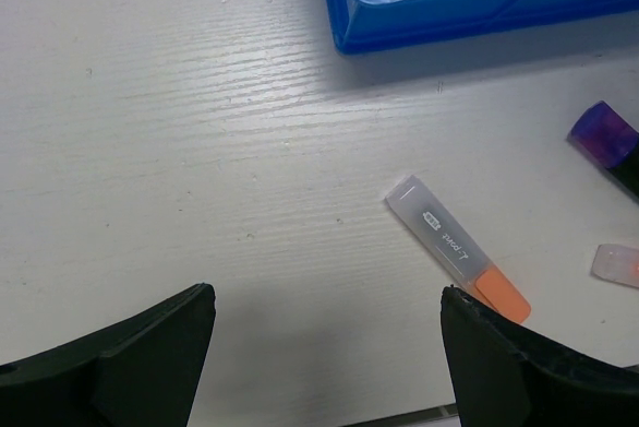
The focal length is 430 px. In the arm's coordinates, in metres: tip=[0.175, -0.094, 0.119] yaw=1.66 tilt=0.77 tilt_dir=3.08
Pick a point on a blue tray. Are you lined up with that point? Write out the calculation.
Blue tray: at (374, 14)
Where the gripper would land if lowered vertically: (307, 252)
Gap right in the image ≈ 0.027 m
Gap up in the image ≈ 0.112 m
Image right, in the arm's axes = (cos(yaw), sin(yaw)) = (cos(1.66), sin(1.66)) = (-0.089, 0.996)
Image up, in the arm's axes = (-sin(yaw), cos(yaw)) = (-0.996, -0.089)
Move = gap right * image right + gap up * image up = 0.027 * (-0.089, 0.996) + 0.112 * (-0.996, -0.089) = (-0.114, 0.017) m
New position = tip + move = (0.175, -0.094) + (-0.114, 0.017) = (0.061, -0.077) m
Distance to move = sqrt((-0.114)^2 + 0.017^2) = 0.115 m
Lined up (within 0.02 m)? 0.115 >= 0.02, so no
